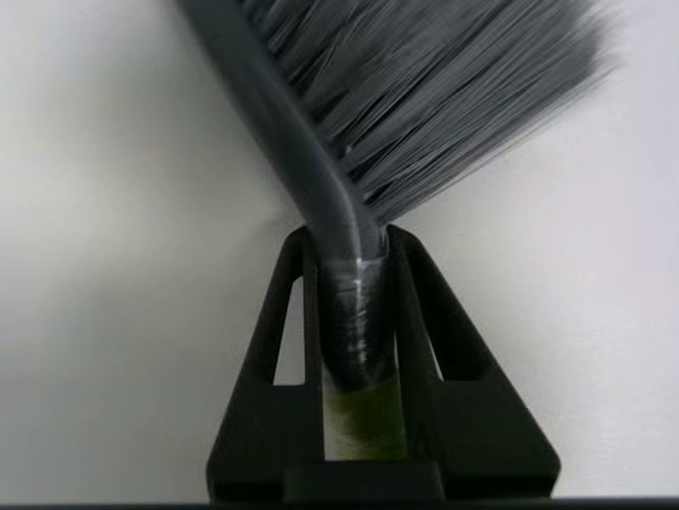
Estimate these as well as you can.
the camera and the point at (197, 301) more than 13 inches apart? No
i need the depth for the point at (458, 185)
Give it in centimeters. Around 14.4 centimeters
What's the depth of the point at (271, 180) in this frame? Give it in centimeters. Around 14.0 centimeters
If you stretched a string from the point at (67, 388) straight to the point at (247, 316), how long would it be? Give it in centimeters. Around 5.6 centimeters
